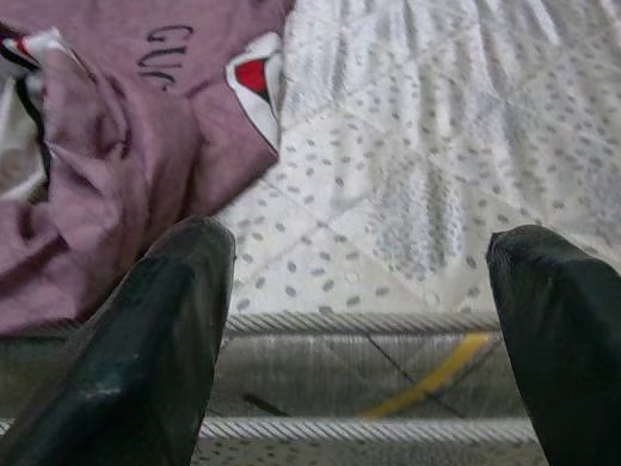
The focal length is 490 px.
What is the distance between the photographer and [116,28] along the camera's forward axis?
18.95 inches

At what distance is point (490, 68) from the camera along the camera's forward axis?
17.06 inches

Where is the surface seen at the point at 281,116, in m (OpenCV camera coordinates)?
(-0.024, -0.096, 0.401)

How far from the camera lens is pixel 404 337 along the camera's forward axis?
0.269m

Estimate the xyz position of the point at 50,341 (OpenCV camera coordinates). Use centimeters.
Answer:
(-14.4, 6.0, 27.6)

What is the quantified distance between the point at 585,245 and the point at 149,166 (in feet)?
0.879

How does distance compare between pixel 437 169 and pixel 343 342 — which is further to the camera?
pixel 437 169

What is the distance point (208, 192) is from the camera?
32.4 centimetres

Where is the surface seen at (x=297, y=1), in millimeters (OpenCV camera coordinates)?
(-14, -259, 539)

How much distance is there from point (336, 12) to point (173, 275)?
20.22 inches

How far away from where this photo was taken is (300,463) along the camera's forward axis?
0.358m

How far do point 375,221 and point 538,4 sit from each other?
367 mm

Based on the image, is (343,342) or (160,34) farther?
(160,34)

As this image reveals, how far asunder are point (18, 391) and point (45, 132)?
0.156m

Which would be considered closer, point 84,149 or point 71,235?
point 71,235

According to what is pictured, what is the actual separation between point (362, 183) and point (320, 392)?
0.143 meters

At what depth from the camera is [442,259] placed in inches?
11.67

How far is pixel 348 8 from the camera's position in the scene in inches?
20.57

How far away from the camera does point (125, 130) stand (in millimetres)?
285

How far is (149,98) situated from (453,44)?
0.992 ft

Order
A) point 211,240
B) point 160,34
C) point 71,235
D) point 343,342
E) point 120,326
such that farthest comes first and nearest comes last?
1. point 160,34
2. point 343,342
3. point 71,235
4. point 211,240
5. point 120,326

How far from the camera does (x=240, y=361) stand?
0.903 feet

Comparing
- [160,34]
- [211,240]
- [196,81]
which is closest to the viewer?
[211,240]
